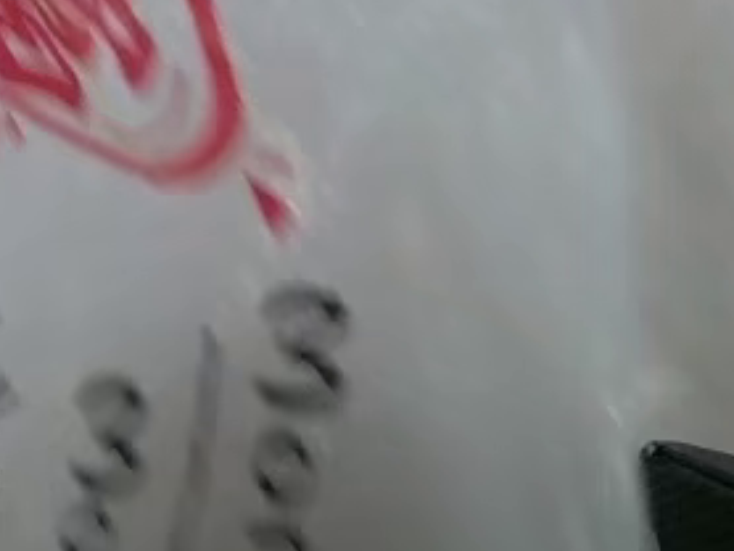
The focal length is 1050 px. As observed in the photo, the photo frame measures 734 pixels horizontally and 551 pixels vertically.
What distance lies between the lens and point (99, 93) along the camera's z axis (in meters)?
0.134

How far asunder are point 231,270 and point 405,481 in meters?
0.032

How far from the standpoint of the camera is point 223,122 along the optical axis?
13.0 centimetres

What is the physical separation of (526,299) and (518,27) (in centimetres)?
3.2

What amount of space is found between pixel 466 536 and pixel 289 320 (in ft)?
0.099

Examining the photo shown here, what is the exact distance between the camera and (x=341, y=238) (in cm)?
11.9

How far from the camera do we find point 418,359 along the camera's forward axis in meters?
0.112

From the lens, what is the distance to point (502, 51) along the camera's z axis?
0.404 ft

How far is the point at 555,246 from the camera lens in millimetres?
113

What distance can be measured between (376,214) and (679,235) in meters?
0.031

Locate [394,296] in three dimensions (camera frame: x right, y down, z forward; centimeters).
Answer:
(0.3, 0.2, 11.5)

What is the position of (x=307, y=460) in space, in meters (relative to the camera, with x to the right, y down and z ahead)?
(-0.006, 0.019, 0.109)

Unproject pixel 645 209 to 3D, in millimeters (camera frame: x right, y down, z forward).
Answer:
(28, -6, 113)

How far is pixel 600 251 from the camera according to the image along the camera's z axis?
112mm

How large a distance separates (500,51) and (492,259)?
0.081 ft

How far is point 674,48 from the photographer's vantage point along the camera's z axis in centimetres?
12.0

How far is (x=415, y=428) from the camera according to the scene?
0.357 feet

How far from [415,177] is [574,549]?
4.4cm
